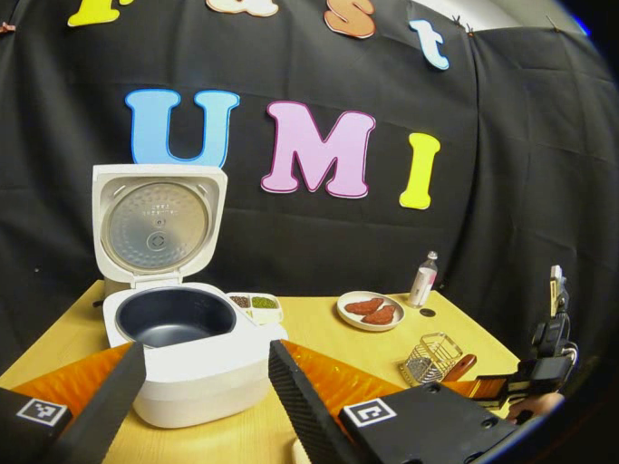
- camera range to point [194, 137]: 27.6 in
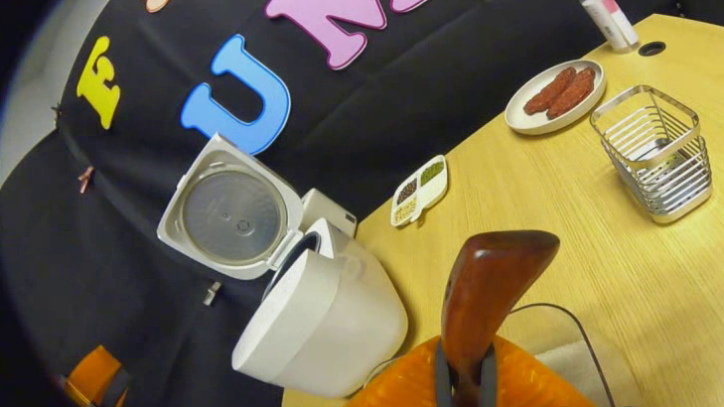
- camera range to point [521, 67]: 24.8 in
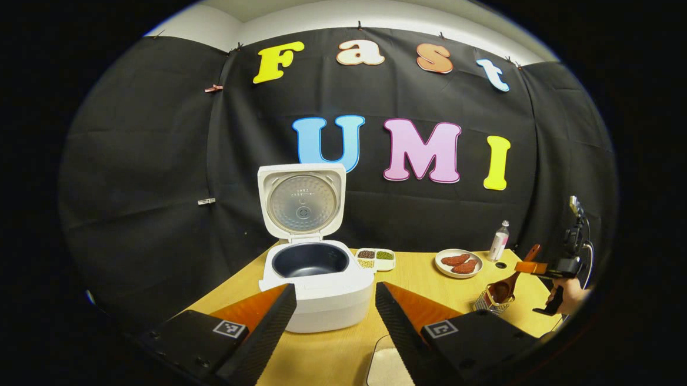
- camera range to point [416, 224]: 31.4 in
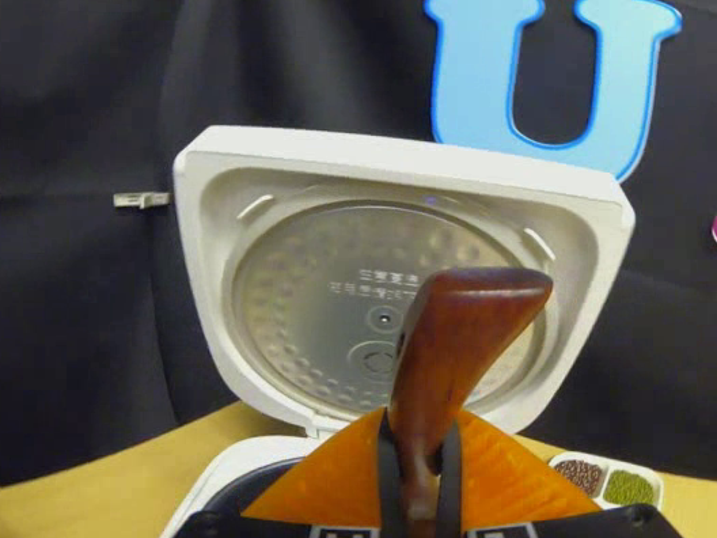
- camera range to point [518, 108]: 18.6 in
